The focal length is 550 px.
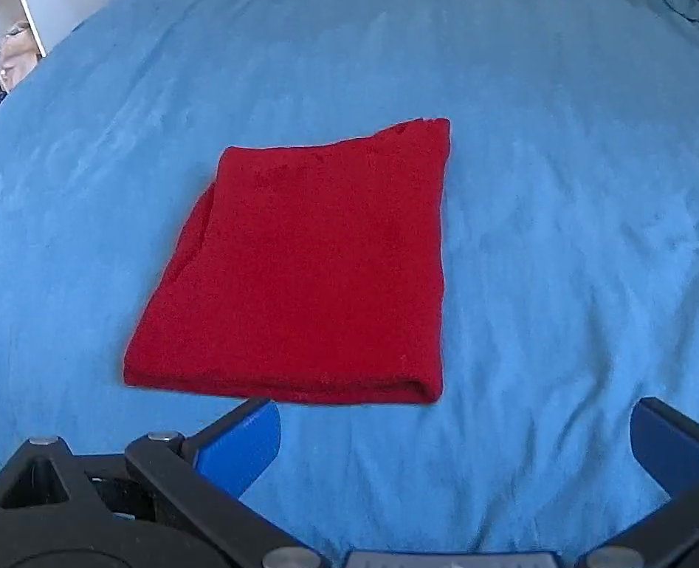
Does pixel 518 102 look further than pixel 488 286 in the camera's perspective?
Yes

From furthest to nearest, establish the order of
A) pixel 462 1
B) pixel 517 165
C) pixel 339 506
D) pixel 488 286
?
1. pixel 462 1
2. pixel 517 165
3. pixel 488 286
4. pixel 339 506

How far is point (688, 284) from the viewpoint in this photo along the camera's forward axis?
1.273 ft

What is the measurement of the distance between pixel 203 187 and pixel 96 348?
8.32 inches

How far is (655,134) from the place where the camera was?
0.514m

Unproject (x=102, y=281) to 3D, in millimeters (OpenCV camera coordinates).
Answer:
(-253, -2, 520)

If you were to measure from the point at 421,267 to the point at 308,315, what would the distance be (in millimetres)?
98

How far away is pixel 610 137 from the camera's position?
523 mm

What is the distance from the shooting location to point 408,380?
38.0cm

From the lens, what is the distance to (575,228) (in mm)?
449

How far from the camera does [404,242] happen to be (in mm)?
464

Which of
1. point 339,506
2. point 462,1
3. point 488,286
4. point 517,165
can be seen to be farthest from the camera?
point 462,1

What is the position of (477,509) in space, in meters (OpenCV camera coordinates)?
(0.076, 0.141, 0.318)

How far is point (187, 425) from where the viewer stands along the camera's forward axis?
397 millimetres

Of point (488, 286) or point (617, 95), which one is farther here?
point (617, 95)

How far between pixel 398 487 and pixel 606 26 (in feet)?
2.274

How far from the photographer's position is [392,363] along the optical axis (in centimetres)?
38.9

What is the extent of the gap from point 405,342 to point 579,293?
0.468ft

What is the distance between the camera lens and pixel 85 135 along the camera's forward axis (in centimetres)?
72.7

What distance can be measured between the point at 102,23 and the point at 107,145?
0.551 meters

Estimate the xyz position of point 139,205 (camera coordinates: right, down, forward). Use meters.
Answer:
(-0.239, -0.086, 0.587)

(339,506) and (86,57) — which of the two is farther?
(86,57)

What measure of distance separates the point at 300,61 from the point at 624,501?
26.50 inches
